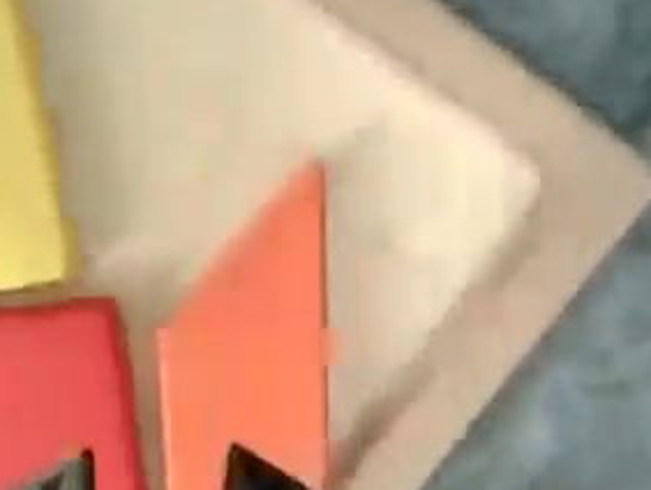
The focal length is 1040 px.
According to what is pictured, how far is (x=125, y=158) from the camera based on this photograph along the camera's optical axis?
155 millimetres

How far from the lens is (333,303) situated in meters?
0.16

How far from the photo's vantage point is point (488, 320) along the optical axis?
15.9cm

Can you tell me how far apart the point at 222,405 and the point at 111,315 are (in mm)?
22

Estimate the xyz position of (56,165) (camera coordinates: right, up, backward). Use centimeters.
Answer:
(-4.0, 1.2, -15.3)

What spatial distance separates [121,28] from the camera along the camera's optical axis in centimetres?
15.1

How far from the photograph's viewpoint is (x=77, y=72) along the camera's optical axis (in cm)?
15.3

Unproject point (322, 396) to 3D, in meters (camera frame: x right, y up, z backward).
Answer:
(0.000, -0.024, -0.162)

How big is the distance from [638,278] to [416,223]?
35 millimetres

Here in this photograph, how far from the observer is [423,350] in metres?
0.16

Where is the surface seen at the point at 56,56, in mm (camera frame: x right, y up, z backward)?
(-39, 27, -153)

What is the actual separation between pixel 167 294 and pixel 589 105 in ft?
0.22

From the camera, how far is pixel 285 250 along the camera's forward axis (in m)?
0.16

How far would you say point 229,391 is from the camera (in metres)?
0.16

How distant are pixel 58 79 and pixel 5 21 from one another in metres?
0.01

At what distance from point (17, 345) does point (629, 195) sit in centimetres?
9.2

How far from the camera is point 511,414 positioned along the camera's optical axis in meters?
0.17

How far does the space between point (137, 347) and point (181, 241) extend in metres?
0.02
